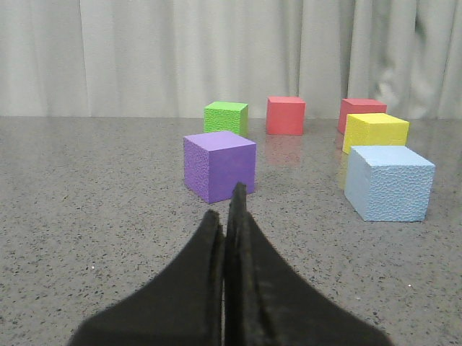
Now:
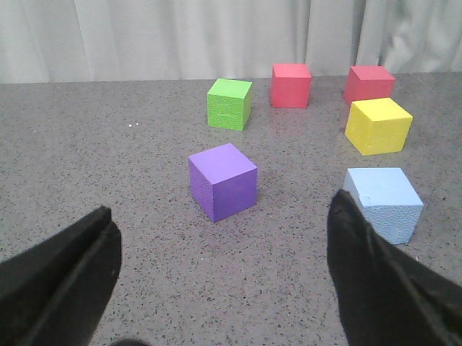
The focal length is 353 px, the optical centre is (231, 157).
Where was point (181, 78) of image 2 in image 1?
[179, 116]
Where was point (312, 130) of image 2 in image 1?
[309, 147]
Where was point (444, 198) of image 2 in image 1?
[454, 191]
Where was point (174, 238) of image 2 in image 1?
[164, 214]
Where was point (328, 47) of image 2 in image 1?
[319, 89]
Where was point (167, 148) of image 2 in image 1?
[161, 156]
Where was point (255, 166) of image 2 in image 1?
[253, 142]
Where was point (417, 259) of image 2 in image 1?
[437, 232]
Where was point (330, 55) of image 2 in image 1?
[321, 97]
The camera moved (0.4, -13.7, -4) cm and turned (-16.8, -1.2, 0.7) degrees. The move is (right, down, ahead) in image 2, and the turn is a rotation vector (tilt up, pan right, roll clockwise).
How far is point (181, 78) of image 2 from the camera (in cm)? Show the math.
Match in image 1: (179, 116)
Lens distortion: small
With the camera's turn undone = (179, 116) rotated by (16.8, 1.2, -0.7) degrees = (181, 5)
Disparity in y = 5 − 78 = -73 px
Pixels from centre = 5 − 157 = -152 px
Depth = (focal length × move down − pixels from centre × move ahead) ÷ disparity = (353 × (-13.7) − (-152) × (-4)) ÷ (-73) = (-4836.1 − 608) ÷ (-73) = -5444.1 ÷ (-73) = 74.6 cm
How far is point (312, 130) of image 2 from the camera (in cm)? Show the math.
Match in image 1: (309, 147)
Lens distortion: small
With the camera's turn undone = (309, 147) rotated by (16.8, 1.2, -0.7) degrees = (321, 38)
Disparity in y = 38 − 130 = -92 px
Pixels from centre = 38 − 157 = -119 px
Depth = (focal length × move down − pixels from centre × move ahead) ÷ disparity = (353 × (-13.7) − (-119) × (-4)) ÷ (-92) = (-4836.1 − 476) ÷ (-92) = -5312.1 ÷ (-92) = 57.7 cm
